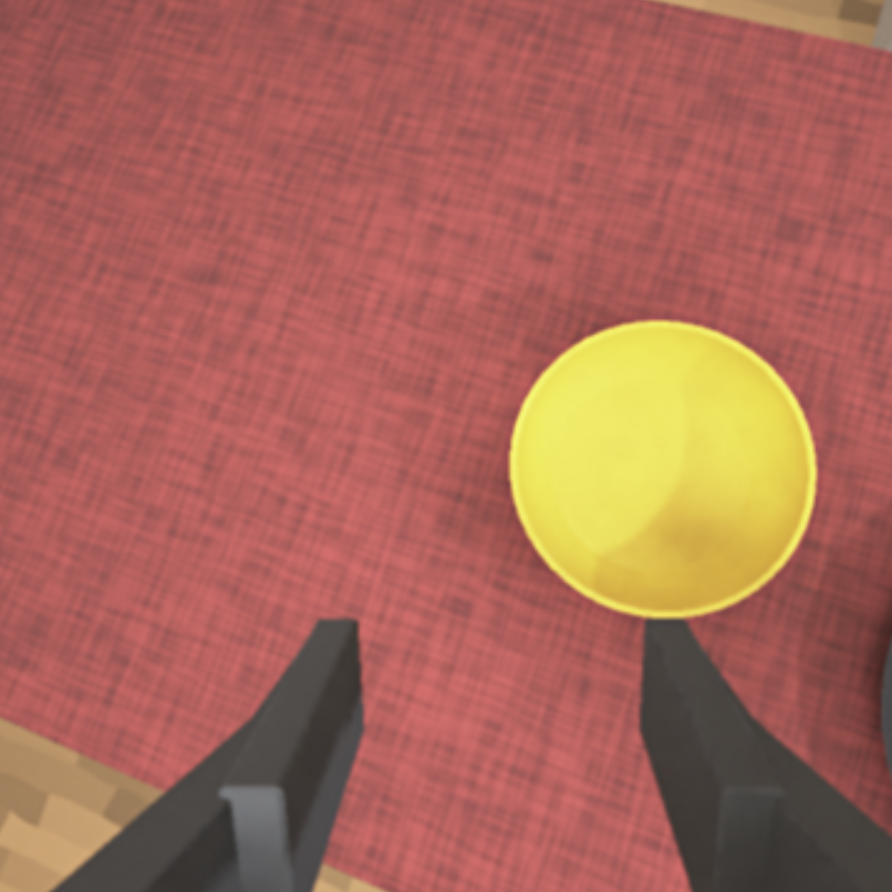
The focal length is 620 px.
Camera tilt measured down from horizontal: 76°
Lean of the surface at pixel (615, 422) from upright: 90°
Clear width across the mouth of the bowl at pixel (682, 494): 0.140 m
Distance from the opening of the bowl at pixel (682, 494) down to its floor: 0.035 m
